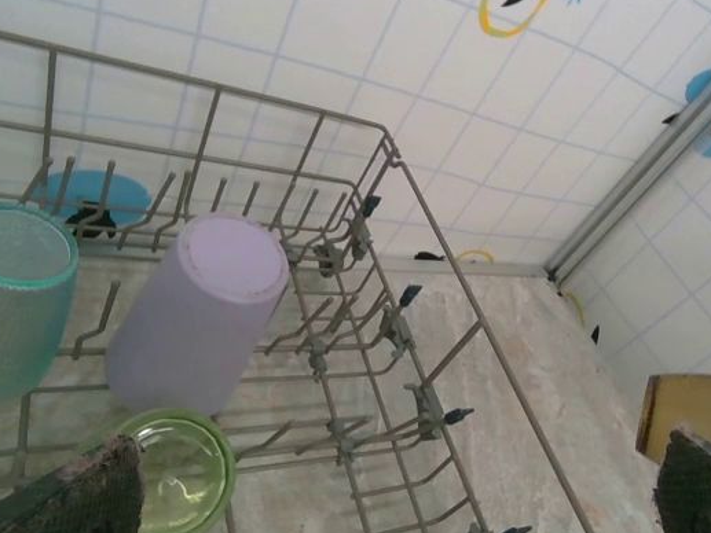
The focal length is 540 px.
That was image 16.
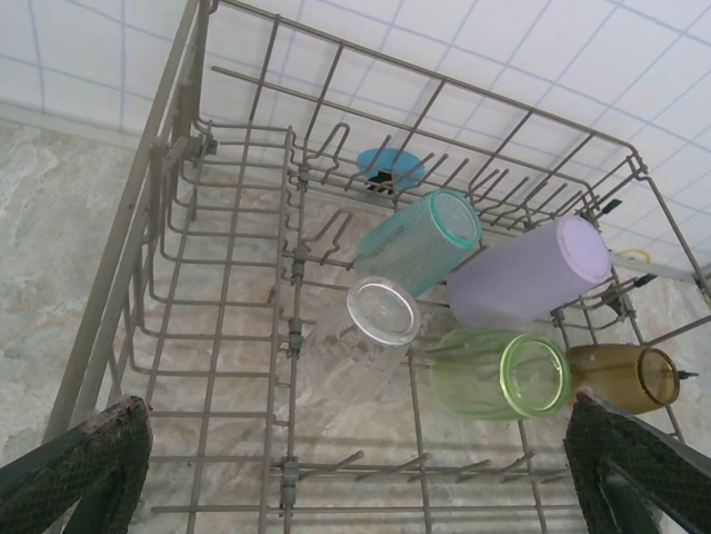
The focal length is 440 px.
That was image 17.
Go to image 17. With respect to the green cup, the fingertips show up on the left side of the frame.
